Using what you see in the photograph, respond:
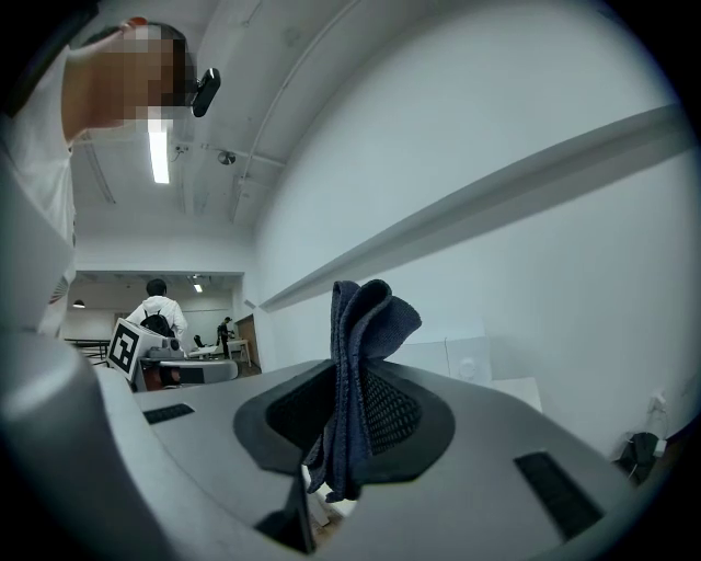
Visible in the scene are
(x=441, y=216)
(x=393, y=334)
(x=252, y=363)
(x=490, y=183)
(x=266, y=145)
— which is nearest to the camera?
(x=393, y=334)

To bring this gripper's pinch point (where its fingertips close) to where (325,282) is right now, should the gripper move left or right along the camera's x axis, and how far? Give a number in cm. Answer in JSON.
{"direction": "left", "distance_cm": 19.4}

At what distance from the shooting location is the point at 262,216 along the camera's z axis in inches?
98.66

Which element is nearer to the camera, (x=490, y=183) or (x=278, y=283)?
(x=490, y=183)

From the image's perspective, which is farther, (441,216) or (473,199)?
(441,216)

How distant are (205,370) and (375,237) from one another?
0.834 m

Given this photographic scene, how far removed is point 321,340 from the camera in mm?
1473

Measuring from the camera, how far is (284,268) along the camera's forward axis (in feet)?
5.594

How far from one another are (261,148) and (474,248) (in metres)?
2.352

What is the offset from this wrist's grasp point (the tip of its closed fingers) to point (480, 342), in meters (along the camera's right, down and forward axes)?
(0.299, 0.092, 0.191)

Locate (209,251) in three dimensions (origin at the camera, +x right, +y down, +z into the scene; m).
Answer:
(-2.415, -0.445, 2.363)

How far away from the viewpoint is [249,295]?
266.2cm

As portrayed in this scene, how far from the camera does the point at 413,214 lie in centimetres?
66.7

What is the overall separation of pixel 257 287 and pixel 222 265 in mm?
768

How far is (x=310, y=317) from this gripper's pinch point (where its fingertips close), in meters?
1.599

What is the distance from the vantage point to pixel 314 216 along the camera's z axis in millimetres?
1263

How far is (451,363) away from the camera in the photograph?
1.105 ft

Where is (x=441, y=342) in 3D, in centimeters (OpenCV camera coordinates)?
(22.7, 16.0, 35.9)

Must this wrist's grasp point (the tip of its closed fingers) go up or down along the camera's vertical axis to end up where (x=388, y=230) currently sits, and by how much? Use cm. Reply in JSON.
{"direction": "up", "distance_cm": 28.4}

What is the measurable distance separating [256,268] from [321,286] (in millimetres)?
1801

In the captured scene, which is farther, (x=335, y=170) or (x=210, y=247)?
(x=210, y=247)

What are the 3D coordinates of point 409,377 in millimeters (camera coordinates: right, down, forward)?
(29, 49, 71)

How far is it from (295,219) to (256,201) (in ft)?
4.943

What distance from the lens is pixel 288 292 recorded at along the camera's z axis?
1830mm

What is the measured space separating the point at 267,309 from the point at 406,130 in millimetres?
2936

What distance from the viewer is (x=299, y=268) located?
4.709 ft

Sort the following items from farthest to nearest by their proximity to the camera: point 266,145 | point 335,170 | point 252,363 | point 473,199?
point 252,363 > point 266,145 > point 335,170 > point 473,199
